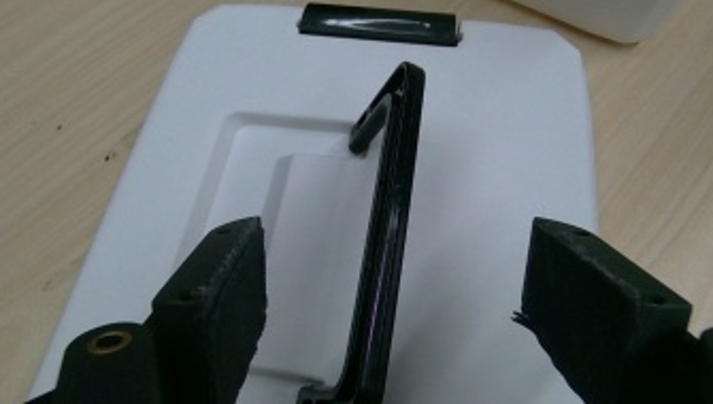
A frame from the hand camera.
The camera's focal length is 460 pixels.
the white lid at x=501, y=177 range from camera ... 17cm.
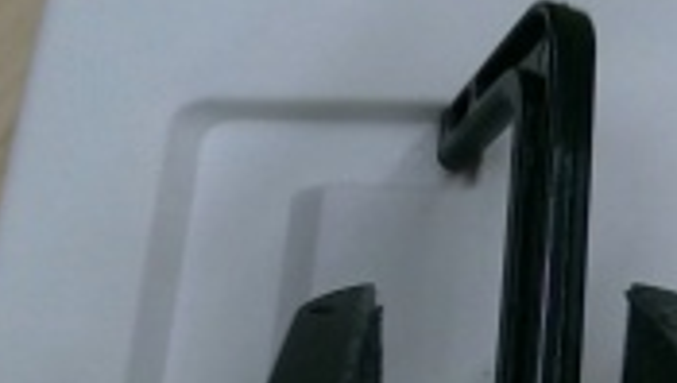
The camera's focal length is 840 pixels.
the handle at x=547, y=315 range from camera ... 9cm.
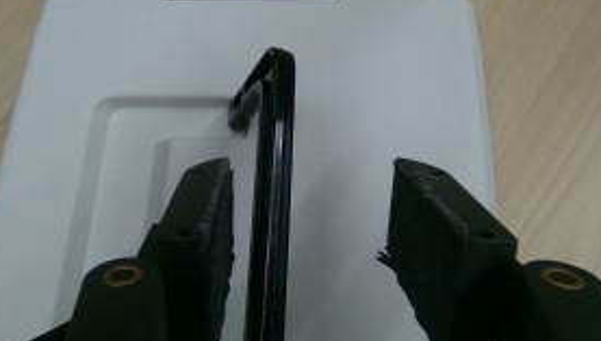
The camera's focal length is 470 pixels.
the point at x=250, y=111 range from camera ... 15cm.
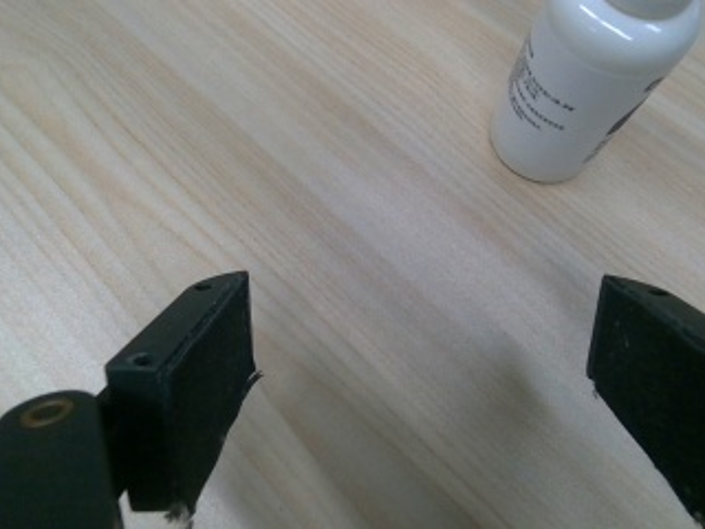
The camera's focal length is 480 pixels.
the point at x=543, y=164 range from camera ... 13cm.
